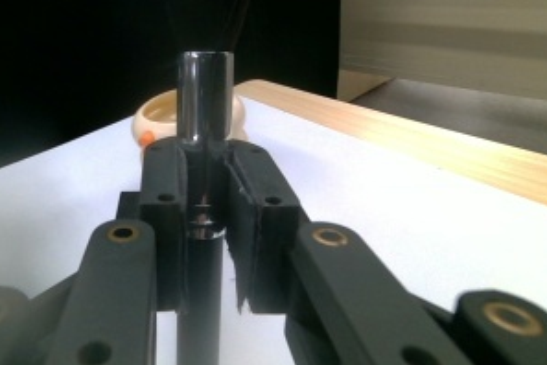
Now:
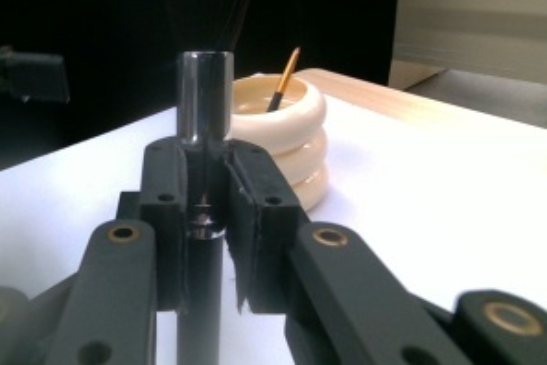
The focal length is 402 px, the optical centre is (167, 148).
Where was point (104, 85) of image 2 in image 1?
[61, 101]
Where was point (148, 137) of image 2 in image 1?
[97, 149]
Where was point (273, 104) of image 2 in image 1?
hidden
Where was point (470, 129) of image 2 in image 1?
[384, 131]
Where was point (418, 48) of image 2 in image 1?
[364, 59]
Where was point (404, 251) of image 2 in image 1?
hidden
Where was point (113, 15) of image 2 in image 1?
[68, 33]
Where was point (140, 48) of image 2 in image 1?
[97, 64]
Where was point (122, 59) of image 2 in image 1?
[79, 75]
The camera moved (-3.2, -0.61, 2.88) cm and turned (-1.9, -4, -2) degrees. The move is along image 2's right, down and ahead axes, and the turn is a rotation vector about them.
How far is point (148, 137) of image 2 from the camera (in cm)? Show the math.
Same point in image 1: (97, 149)
Lens distortion: small
Without the rotation = (97, 149) rotated by (1.9, 4, 2) degrees = (126, 134)
Disparity in x = 126 - 148 = -22 px
Pixels from centre = 126 - 167 = -41 px
Depth = (focal length * move right - pixels from centre * move ahead) / disparity = (402 * (-3.2) - (-41) * 2.88) / (-22) = (-1286.4 - (-118.08)) / (-22) = -1168.32 / (-22) = 53.1 cm
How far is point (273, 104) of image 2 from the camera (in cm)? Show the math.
Same point in image 1: hidden, so can't triangulate
Depth ≈ 34.1 cm
